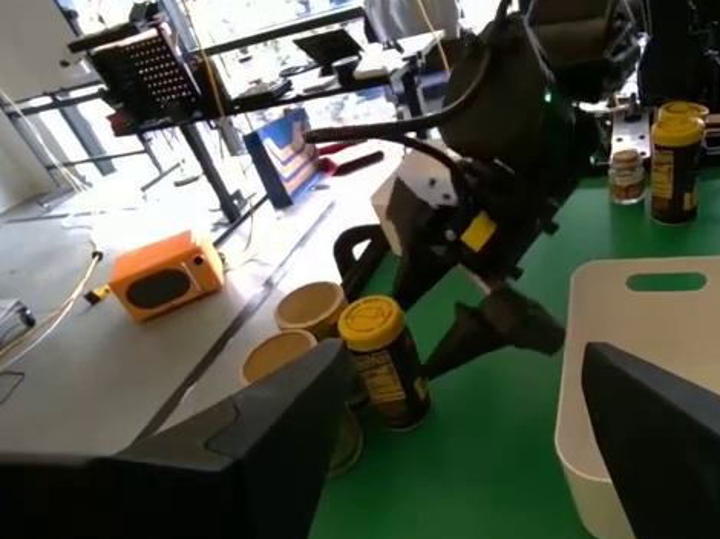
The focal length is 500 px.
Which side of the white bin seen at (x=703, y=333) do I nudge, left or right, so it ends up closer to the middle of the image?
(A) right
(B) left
(A) right
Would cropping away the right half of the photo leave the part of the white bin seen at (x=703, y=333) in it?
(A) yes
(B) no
(B) no
